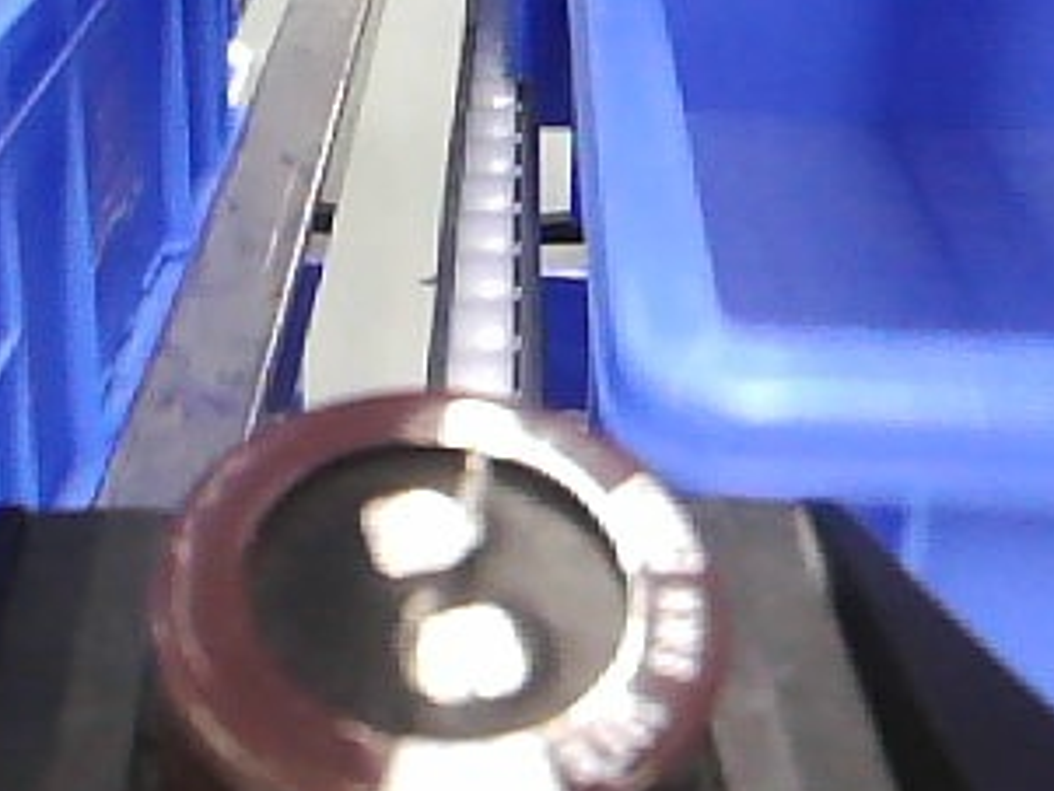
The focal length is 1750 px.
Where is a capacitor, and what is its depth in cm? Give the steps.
Position in the image: (435, 621)
Edges: (162, 726), (705, 726)
Size in the image = 705 - 162 = 543 px
Real size ≈ 2.5 cm
Depth = focal length × real size / size in the image = 1750 × 2.5 / 543 = 8.1 cm
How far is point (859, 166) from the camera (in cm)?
65.8
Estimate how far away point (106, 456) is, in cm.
48.6
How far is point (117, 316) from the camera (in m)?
0.527
